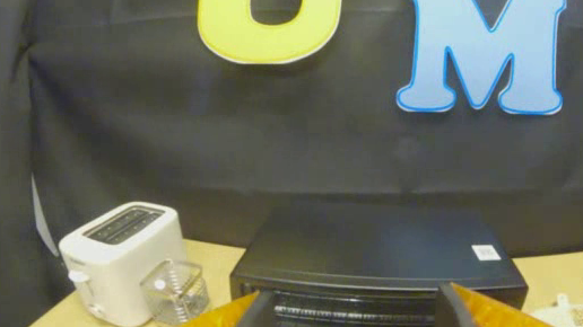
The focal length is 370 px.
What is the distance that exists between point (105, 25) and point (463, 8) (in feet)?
2.488

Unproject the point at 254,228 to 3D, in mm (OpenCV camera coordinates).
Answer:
(-82, 160, 770)

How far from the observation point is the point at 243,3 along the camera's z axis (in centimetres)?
62.6

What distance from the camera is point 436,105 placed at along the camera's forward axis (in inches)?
24.17

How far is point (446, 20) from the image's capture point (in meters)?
0.558

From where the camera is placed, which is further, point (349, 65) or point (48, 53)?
point (48, 53)

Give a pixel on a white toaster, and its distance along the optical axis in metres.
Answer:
[122, 262], 0.476 metres

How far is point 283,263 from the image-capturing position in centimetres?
41.6

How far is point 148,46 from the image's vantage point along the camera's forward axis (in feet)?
2.236

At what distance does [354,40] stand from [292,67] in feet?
0.416

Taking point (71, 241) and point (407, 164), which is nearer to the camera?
point (71, 241)

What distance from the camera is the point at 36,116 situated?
0.793 m

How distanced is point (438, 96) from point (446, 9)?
187 mm

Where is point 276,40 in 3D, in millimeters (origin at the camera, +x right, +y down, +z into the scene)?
(-33, -258, 633)

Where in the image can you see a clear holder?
(175, 292)

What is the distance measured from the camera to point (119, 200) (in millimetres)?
821

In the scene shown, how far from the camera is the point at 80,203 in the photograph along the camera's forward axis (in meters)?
0.861

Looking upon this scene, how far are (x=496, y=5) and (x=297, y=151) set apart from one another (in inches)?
19.87

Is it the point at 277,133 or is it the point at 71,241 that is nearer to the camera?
the point at 71,241
